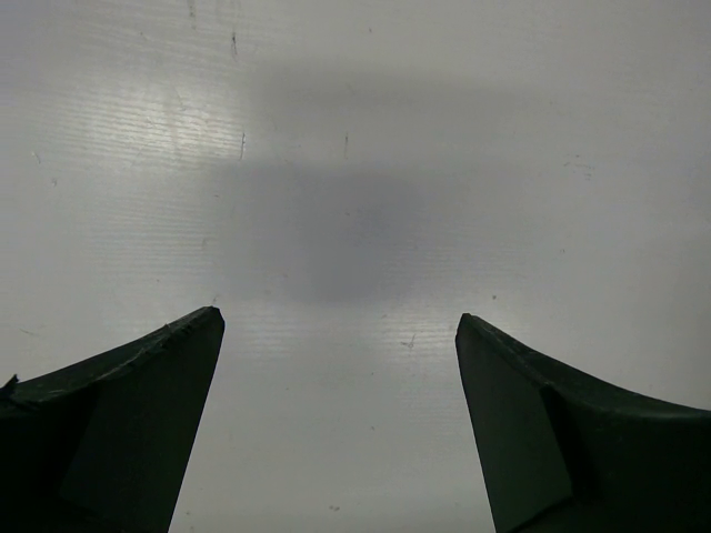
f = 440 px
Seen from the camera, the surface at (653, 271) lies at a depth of 35.5 centimetres.
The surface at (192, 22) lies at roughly 23.8 centimetres from the camera.
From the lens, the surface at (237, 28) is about 24.4 centimetres away.
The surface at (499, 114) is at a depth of 28.8 centimetres.
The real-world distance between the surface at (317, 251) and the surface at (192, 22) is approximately 15.0 centimetres.
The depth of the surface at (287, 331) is 30.8 centimetres.
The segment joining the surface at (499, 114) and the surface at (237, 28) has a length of 17.1 centimetres.
